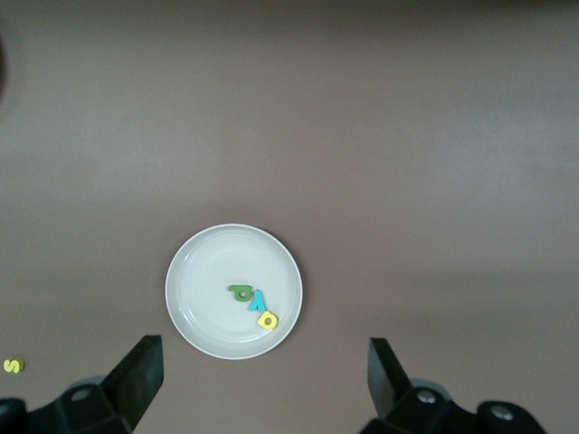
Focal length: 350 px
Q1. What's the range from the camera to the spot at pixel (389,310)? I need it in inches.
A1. 20.4

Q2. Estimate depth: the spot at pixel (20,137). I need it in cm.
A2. 52.6

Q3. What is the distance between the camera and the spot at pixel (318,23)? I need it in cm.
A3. 50.1

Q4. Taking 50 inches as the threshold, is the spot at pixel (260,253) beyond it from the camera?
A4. no

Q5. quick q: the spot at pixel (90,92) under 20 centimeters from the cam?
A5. no

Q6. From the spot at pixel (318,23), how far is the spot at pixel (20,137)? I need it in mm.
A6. 479

